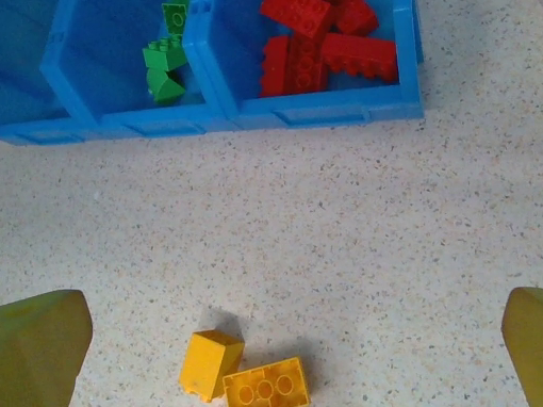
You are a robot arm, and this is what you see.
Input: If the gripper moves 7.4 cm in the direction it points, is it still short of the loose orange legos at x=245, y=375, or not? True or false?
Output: True
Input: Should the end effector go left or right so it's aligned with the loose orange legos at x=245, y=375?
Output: left
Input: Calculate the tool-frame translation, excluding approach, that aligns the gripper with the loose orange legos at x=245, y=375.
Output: 3.5 cm left / 21.2 cm down
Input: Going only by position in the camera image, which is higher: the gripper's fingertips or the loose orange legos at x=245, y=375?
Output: The gripper's fingertips
